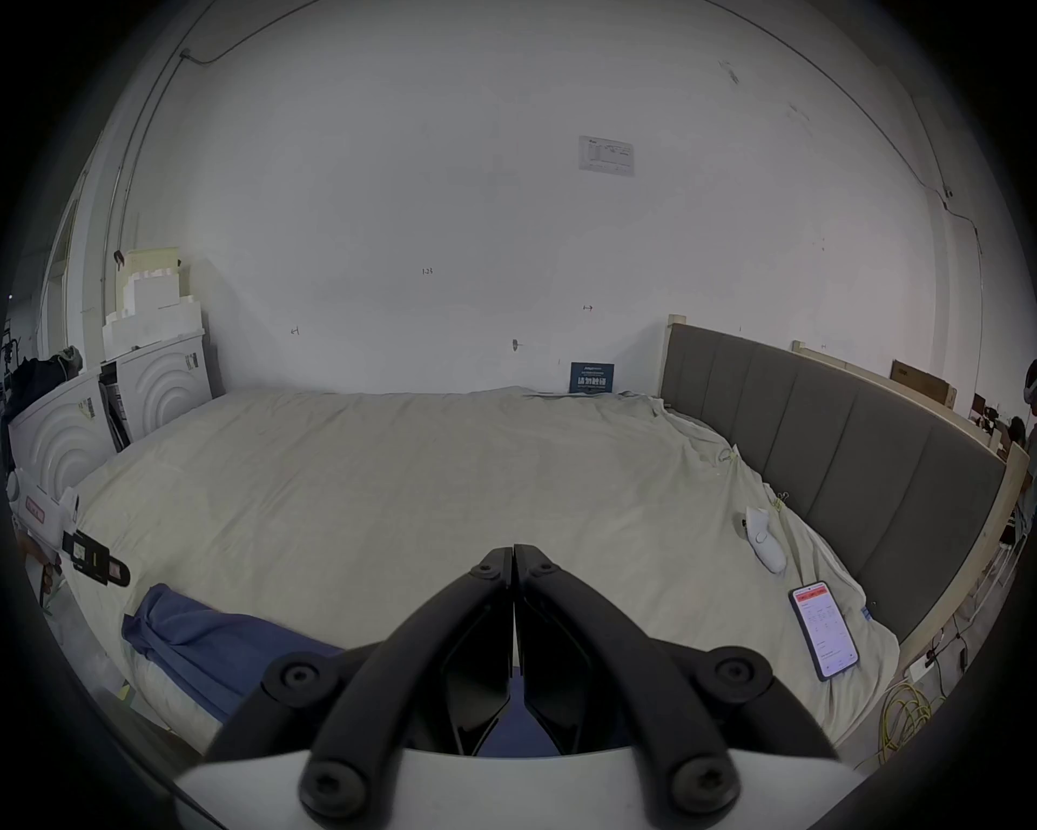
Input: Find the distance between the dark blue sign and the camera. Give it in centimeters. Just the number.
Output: 120.3
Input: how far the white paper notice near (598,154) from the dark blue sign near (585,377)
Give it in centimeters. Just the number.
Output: 91.1
